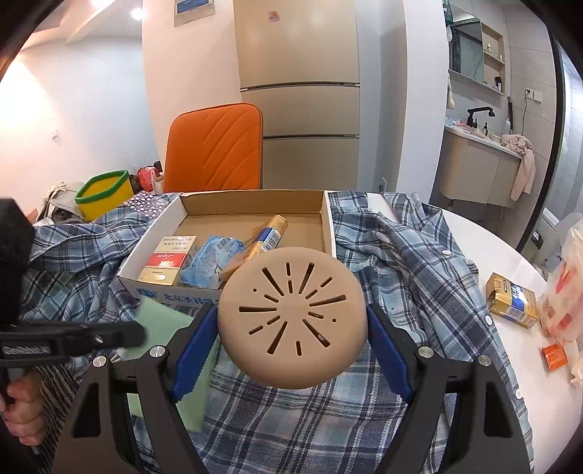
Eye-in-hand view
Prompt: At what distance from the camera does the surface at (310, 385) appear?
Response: 9 centimetres

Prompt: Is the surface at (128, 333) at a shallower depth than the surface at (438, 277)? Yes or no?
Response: Yes

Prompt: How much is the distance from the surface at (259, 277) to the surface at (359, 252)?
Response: 18 centimetres

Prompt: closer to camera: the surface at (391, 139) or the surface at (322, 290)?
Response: The surface at (322, 290)

